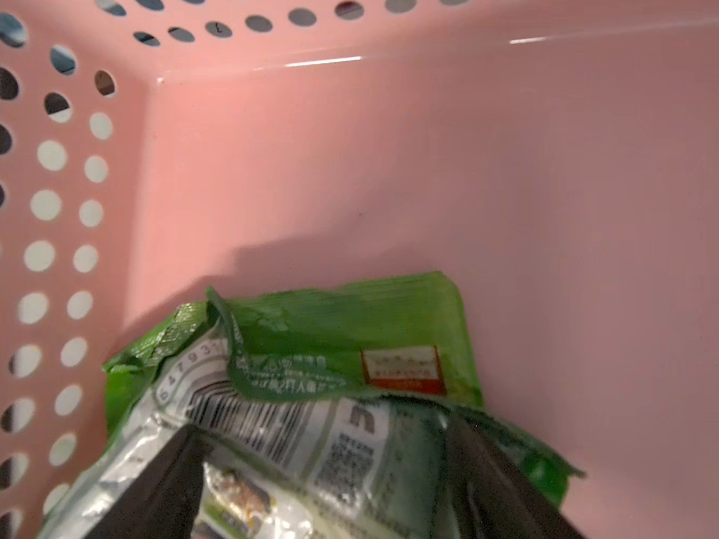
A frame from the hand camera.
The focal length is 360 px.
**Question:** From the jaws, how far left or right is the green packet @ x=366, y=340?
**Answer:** 1.5cm to the right, approximately.

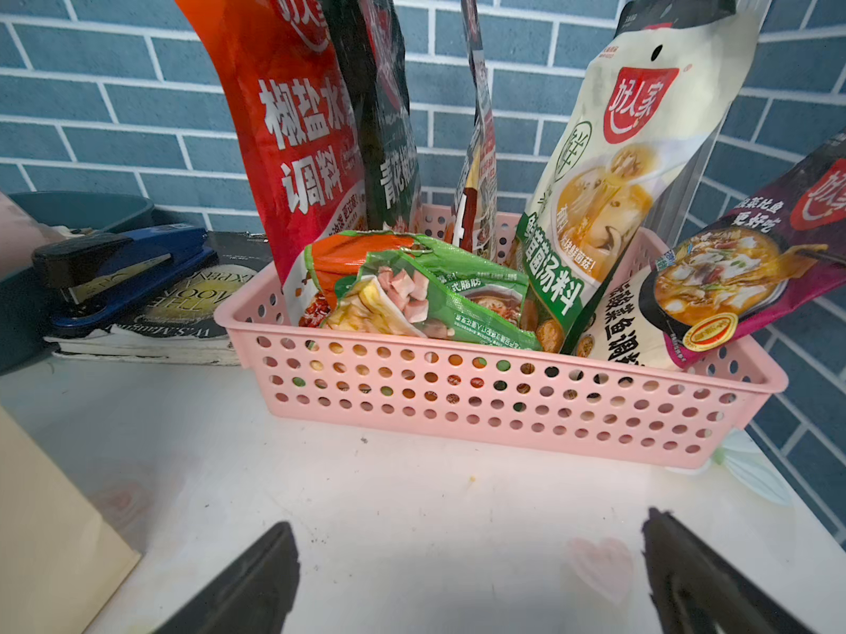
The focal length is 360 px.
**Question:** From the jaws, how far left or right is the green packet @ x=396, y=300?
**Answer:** 3.7cm to the left, approximately.

